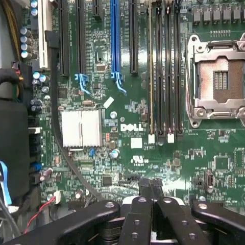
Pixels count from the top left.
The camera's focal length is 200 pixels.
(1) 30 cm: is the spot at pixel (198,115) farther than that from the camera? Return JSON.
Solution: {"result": false}
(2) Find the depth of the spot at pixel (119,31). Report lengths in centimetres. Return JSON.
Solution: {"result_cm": 23.1}
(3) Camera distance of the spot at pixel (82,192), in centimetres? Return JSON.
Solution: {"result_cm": 24.5}
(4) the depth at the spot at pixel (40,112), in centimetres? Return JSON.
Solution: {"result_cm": 25.1}
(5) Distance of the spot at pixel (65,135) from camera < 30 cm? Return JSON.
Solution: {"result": true}
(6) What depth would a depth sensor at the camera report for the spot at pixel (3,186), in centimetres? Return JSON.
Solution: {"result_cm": 15.8}
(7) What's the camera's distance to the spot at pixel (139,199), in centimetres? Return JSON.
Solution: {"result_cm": 11.2}
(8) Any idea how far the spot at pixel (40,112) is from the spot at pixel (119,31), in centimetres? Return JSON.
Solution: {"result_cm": 13.5}
